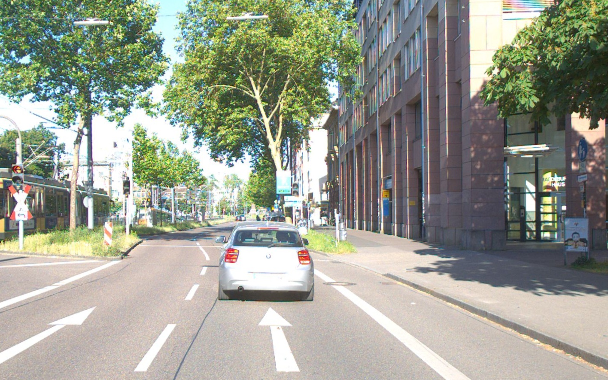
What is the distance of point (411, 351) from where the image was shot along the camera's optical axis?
8.15 m

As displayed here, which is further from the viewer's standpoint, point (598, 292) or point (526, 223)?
point (526, 223)

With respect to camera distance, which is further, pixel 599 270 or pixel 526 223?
pixel 526 223

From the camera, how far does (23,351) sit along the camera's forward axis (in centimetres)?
768

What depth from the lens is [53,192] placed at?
129ft

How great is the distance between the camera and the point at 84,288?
14669 mm

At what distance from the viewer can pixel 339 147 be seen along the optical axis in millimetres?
79751

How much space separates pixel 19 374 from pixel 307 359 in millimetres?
2921

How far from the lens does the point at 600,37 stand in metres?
13.6

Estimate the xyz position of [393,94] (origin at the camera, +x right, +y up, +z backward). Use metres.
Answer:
(5.62, 5.76, -44.10)

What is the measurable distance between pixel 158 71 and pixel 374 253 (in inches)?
467

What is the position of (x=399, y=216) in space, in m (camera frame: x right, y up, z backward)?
(5.99, -1.57, -43.43)

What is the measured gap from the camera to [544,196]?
34966 mm

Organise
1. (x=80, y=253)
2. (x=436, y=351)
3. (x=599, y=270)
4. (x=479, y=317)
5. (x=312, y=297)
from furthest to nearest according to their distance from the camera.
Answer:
1. (x=80, y=253)
2. (x=599, y=270)
3. (x=312, y=297)
4. (x=479, y=317)
5. (x=436, y=351)

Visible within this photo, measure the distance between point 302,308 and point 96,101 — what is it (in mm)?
24354

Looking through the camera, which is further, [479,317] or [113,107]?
[113,107]

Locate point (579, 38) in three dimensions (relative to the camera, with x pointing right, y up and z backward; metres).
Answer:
(5.34, 2.80, -13.69)

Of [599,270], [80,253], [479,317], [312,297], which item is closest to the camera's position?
[479,317]

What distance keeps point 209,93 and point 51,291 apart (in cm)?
3619

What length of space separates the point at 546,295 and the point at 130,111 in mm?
23175

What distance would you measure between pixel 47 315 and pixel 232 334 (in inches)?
131

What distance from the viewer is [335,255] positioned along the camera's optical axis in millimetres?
27328

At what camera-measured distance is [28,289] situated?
14.3 meters
